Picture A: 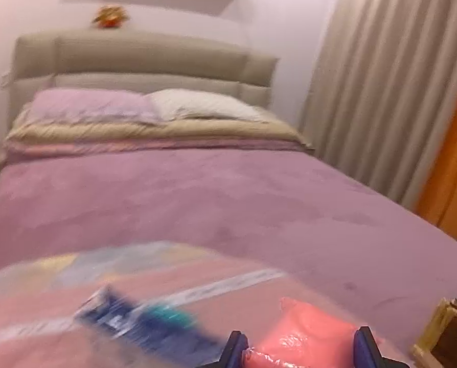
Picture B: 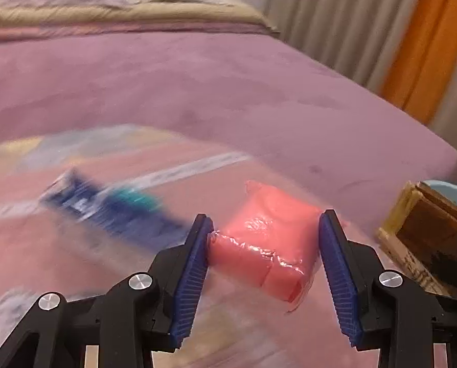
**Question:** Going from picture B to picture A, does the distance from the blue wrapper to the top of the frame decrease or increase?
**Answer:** Increase

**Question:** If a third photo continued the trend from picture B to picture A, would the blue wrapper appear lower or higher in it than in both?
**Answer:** Lower

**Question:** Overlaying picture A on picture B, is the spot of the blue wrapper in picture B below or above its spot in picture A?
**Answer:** Above

